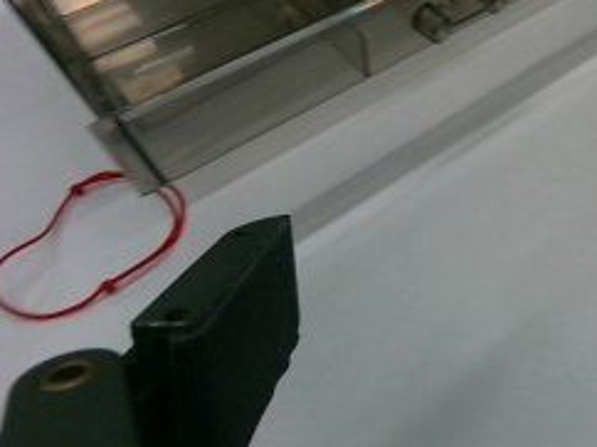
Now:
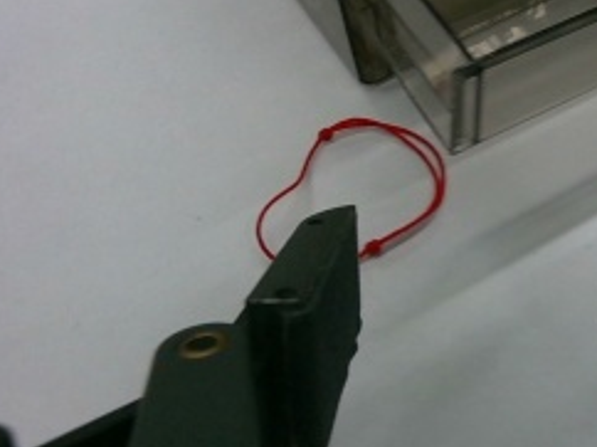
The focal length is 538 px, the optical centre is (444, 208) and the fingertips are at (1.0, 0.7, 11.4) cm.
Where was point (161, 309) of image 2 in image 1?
out of view
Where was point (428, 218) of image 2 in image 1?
[163, 254]
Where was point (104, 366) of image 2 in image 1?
out of view
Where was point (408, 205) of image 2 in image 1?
[146, 244]
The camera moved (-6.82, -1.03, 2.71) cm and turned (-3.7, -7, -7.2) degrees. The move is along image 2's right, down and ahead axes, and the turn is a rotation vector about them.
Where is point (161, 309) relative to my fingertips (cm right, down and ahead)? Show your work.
Match in image 1: out of view, so can't triangulate
Estimated depth ~ 15.3 cm
Right of the camera = (x - centre x) * depth / focal length = (161 - 444) * 15.3 / 538 = -8.0 cm
Down from the camera = (y - centre y) * depth / focal length = (309 - 208) * 15.3 / 538 = 2.9 cm
From the fingertips = (right, down, depth) - fingertips = (-8.0, 2.9, 15.3) - (1.0, 0.7, 11.4) = (-9.0, 2.2, 3.9) cm
Between the fingers? no
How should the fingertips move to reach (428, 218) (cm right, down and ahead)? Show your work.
Match in image 1: (163, 254)
Lens distortion: small
With the camera's turn undone = (163, 254) rotated by (3.7, 7, 7.2) degrees = (241, 188)
Shift in x = 241 - 428 = -187 px
Pixels from centre = 241 - 444 = -203 px
Depth = (focal length * move right - pixels from centre * move ahead) / shift = (538 * (-6.82) - (-203) * 2.71) / (-187) = (-3669.16 - (-550.13)) / (-187) = -3119.03 / (-187) = 16.7 cm
Right of the camera = (x - centre x) * depth / focal length = (428 - 444) * 16.7 / 538 = -0.5 cm
Down from the camera = (y - centre y) * depth / focal length = (218 - 208) * 16.7 / 538 = 0.3 cm
From the fingertips = (right, down, depth) - fingertips = (-0.5, 0.3, 16.7) - (1.0, 0.7, 11.4) = (-1.5, -0.4, 5.3) cm
Between the fingers? no
